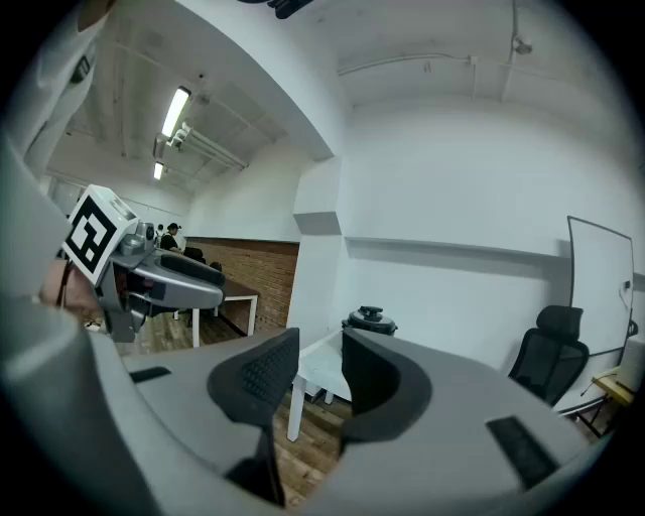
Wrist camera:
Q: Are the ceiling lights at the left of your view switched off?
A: No, they're on
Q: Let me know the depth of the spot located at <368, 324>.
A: ~63.9 cm
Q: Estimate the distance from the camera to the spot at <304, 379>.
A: ~57.0 cm
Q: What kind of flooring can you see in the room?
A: Wood-look planks
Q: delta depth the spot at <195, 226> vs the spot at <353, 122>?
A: ~208.9 cm
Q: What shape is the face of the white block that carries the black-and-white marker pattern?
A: Square
